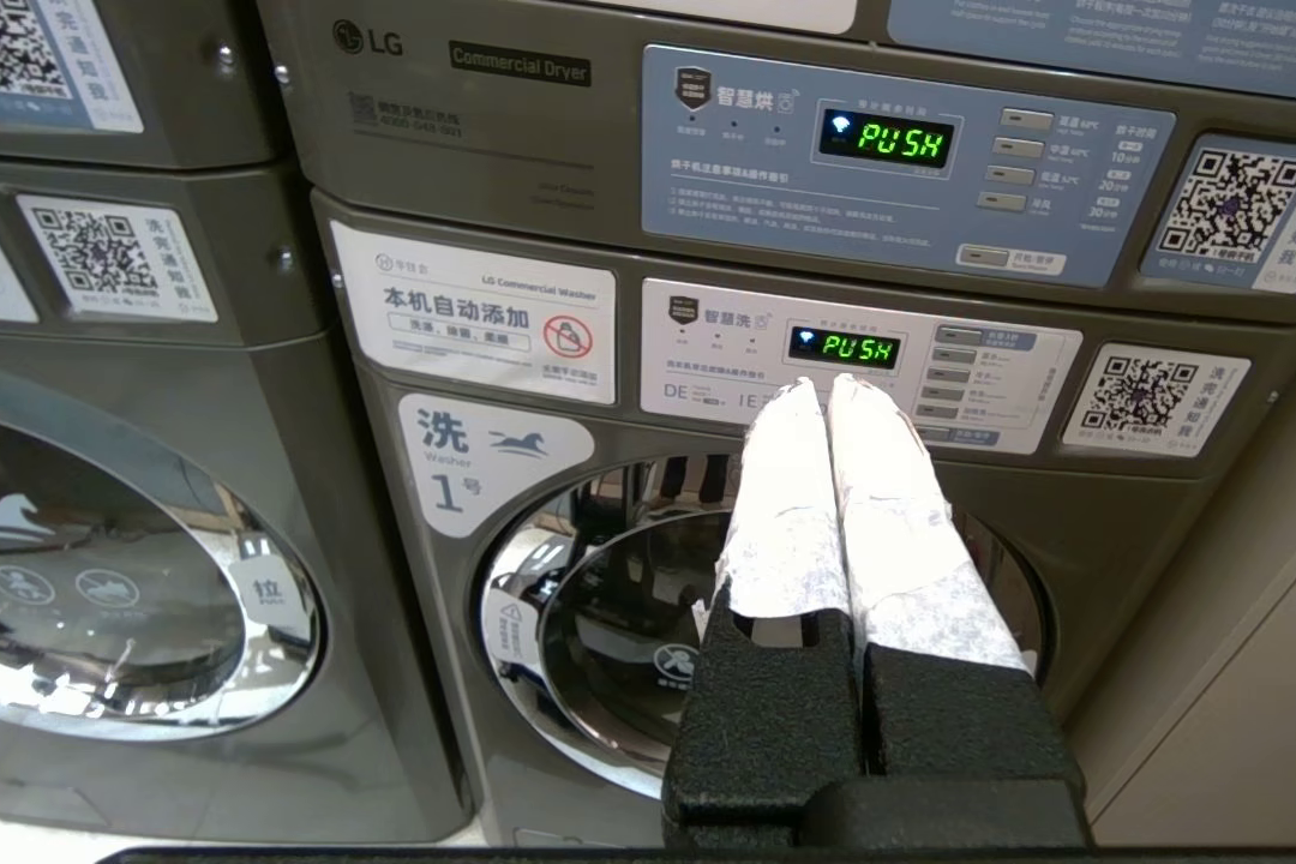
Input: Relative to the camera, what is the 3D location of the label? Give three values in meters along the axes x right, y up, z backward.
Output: -0.190, 0.077, -0.519
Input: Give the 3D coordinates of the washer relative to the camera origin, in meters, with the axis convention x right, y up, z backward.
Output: -0.597, -0.297, -0.852
